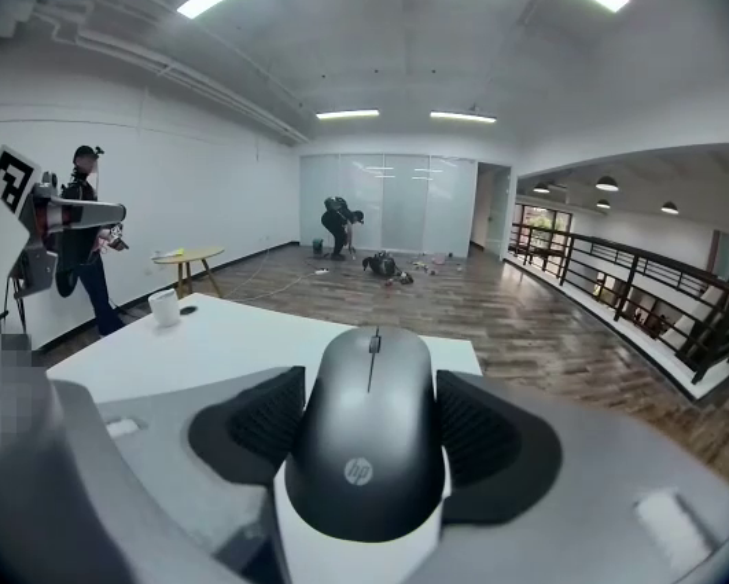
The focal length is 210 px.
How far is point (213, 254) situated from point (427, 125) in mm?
4517

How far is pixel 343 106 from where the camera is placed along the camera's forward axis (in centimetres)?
351.7

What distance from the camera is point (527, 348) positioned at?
1445mm

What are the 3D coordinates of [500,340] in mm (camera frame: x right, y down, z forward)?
(1158, 427, 1586)

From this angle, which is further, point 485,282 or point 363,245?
point 363,245

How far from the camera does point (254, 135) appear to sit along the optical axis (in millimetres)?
2968

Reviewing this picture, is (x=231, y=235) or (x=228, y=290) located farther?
(x=231, y=235)

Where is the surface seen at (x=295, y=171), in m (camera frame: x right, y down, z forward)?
(-1.646, -2.836, 4.354)

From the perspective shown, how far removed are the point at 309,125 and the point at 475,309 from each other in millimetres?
5052

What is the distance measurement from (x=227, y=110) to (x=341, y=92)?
212.4 cm

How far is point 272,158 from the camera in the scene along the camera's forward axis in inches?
141.03

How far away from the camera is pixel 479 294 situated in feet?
8.078

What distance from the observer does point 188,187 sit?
84.37 inches

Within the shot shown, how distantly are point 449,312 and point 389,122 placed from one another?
13.382 ft

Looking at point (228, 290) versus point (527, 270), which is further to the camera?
point (527, 270)

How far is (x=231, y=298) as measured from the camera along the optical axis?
7.025 ft

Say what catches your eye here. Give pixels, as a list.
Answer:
- HP mouse [365, 433]

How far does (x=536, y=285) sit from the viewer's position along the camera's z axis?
2.782 meters
